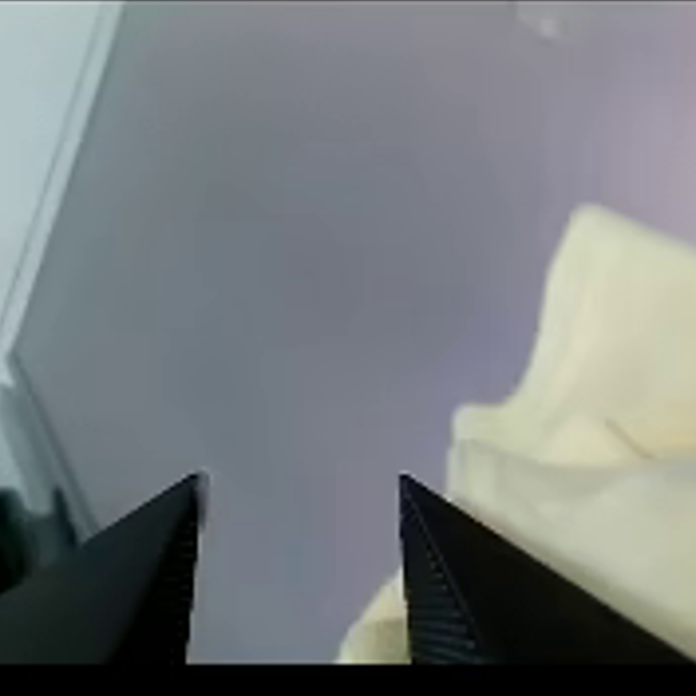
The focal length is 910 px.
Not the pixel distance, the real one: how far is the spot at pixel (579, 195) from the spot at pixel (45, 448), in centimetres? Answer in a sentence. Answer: The 3D distance between the spot at pixel (579, 195) and the spot at pixel (45, 448) comes to 46.2 centimetres.
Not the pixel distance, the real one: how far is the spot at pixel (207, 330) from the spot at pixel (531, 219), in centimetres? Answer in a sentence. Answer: The 3D distance between the spot at pixel (207, 330) and the spot at pixel (531, 219) comes to 22.1 centimetres.
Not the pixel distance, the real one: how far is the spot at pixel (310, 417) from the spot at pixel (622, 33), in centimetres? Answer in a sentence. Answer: The 3D distance between the spot at pixel (310, 417) and the spot at pixel (622, 33) comes to 18.2 centimetres.
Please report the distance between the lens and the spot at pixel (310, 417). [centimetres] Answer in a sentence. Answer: In camera coordinates, the spot at pixel (310, 417) has a depth of 37.3 centimetres.
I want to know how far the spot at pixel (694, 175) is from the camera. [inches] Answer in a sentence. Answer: Measured from the camera, the spot at pixel (694, 175) is 9.6 inches away.
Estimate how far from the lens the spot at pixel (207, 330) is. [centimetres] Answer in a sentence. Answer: The spot at pixel (207, 330) sits 46.7 centimetres from the camera.
